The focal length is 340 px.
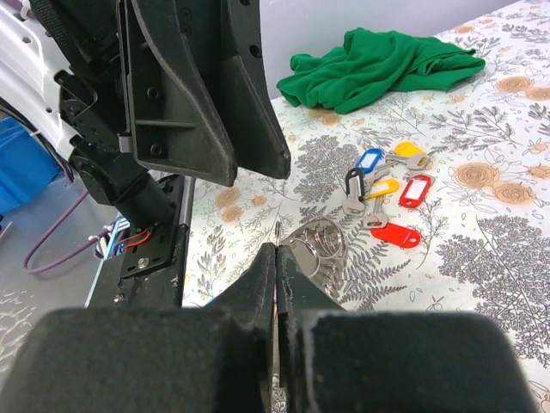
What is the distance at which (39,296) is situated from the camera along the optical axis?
452 mm

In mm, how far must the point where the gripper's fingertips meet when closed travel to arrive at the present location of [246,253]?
234

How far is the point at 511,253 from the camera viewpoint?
27.2cm

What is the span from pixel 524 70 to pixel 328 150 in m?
0.279

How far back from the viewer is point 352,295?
0.970ft

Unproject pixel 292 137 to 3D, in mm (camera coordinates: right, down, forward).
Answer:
(23, -114, 524)

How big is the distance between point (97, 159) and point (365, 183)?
0.300 m

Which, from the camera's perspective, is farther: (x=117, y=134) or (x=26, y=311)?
(x=26, y=311)

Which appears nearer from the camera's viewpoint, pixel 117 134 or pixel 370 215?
pixel 117 134

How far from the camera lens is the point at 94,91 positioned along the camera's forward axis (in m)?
0.277

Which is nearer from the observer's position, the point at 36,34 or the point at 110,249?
the point at 36,34

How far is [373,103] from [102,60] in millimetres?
381

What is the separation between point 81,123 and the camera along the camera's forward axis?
0.299 m

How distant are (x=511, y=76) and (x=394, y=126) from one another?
168mm

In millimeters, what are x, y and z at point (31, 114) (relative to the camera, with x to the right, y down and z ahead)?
(-263, -103, 354)

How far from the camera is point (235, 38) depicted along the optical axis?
17.9 cm

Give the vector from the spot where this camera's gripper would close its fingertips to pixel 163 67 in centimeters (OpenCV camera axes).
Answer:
(-5.2, -8.4, 0.4)

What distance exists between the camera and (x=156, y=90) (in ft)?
0.582

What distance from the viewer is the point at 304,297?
3.43 inches

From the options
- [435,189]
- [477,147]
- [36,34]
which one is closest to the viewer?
[36,34]

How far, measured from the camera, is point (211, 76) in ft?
0.636

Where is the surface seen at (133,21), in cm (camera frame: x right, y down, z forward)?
(-7.2, -9.3, 16.5)

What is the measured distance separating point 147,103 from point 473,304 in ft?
0.869

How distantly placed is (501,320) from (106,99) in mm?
354

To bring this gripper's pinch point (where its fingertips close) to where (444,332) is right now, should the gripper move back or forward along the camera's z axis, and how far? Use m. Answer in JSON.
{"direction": "back", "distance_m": 0.117}

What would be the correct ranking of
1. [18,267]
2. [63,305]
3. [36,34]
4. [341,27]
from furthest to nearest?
1. [341,27]
2. [18,267]
3. [63,305]
4. [36,34]

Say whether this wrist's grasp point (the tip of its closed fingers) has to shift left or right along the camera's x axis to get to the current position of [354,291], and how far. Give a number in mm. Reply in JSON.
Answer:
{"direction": "right", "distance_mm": 68}
